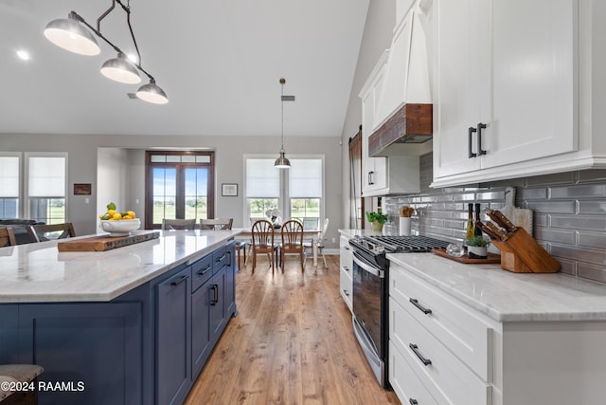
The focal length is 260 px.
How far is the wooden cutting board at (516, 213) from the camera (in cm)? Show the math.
Endpoints: (504, 194), (533, 233)
True span: about 24.6 cm
Span in pixels = sqrt((533 - 504)^2 + (233 - 194)^2) = 49 px
Distance from the camera = focal length * true span / span in pixels = 260 * 24.6 / 49 = 130.5 cm
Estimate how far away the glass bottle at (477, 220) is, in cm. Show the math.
Endpoints: (478, 203), (478, 236)
True span: about 19.2 cm
Span in pixels = 236 - 203 = 33 px
Distance from the camera = focal length * true span / span in pixels = 260 * 19.2 / 33 = 151.3 cm
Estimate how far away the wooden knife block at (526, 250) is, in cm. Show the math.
Endpoints: (509, 233), (553, 273)
True span: about 25.4 cm
Span in pixels = sqrt((553 - 509)^2 + (273 - 233)^2) = 59 px
Distance from the camera = focal length * true span / span in pixels = 260 * 25.4 / 59 = 111.9 cm
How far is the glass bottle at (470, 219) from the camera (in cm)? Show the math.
Endpoints: (472, 203), (469, 239)
True span: about 21.7 cm
Span in pixels = sqrt((472 - 469)^2 + (239 - 203)^2) = 36 px
Distance from the camera = focal length * true span / span in pixels = 260 * 21.7 / 36 = 156.7 cm
